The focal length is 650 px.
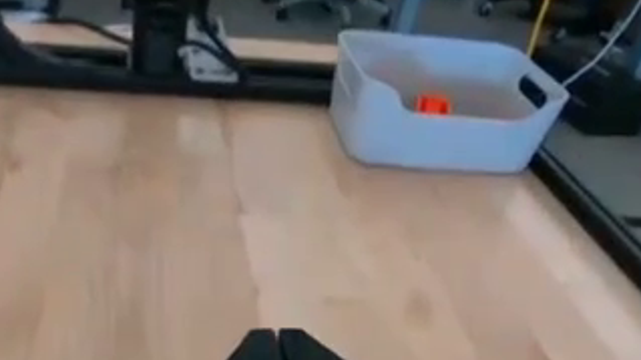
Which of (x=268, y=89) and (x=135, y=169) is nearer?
(x=135, y=169)

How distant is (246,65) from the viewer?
28.11 inches

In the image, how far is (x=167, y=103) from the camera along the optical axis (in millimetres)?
648

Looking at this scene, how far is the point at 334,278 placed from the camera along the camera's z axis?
465 millimetres

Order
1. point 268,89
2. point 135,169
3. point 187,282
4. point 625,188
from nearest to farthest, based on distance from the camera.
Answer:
point 187,282 → point 135,169 → point 268,89 → point 625,188

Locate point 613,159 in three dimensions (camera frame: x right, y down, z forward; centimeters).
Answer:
(114.6, -6.9, 281.9)

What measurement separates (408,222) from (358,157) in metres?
0.095

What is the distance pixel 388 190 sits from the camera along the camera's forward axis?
0.587 m

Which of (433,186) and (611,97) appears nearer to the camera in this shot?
(433,186)

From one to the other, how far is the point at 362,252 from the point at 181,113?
24.8 centimetres

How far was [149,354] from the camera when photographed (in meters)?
0.366

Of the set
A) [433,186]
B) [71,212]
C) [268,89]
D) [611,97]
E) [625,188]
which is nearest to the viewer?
[71,212]

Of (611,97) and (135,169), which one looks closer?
(135,169)

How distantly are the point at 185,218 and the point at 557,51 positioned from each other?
3.154m

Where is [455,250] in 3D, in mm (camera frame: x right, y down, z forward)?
(102, 56, 527)

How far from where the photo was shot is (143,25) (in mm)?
634

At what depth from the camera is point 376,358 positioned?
1.332 feet

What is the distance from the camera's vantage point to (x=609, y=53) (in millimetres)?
3307

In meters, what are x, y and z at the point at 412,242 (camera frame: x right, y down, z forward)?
(0.070, 0.050, 0.524)

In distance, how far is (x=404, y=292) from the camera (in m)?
0.469

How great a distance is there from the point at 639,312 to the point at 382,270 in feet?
0.619

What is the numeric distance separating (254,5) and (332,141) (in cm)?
318.8

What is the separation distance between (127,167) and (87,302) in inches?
6.71
